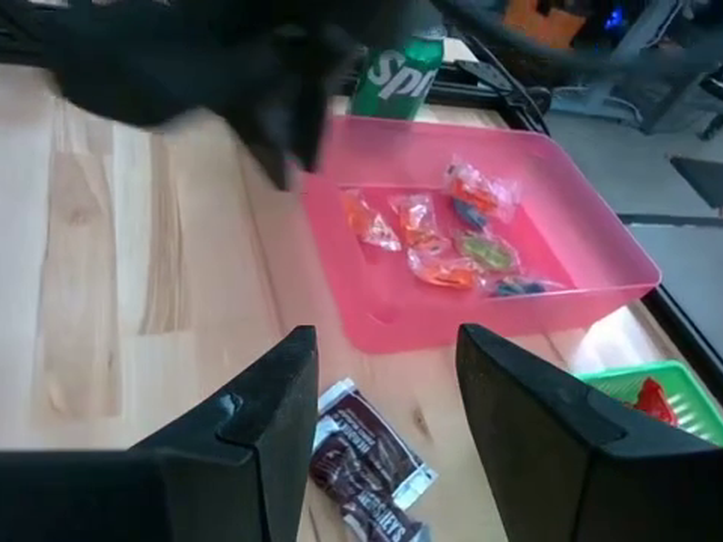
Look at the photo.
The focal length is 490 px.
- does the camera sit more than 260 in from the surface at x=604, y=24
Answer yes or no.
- no
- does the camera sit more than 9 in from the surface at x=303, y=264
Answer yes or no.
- yes
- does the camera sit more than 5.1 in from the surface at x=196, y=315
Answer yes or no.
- yes
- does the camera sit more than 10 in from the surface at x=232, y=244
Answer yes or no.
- yes
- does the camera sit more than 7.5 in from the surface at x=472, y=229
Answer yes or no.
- yes
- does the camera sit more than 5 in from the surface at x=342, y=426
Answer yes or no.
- yes
